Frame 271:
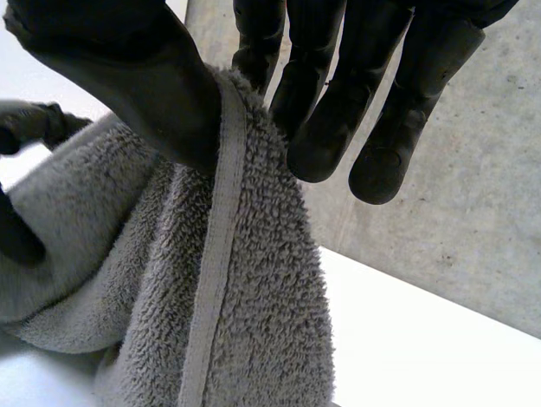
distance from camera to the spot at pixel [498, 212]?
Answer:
approximately 23.3 inches
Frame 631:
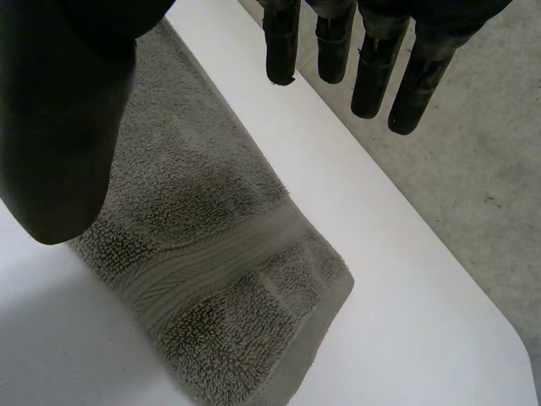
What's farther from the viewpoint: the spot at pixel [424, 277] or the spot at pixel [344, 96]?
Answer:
the spot at pixel [344, 96]
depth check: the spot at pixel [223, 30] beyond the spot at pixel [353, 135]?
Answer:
no
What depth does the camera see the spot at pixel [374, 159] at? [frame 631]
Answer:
approximately 25.0 inches
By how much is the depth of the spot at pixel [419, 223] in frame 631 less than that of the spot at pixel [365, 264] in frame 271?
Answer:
5.4 inches
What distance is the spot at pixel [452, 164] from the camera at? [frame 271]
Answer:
approximately 24.5 inches
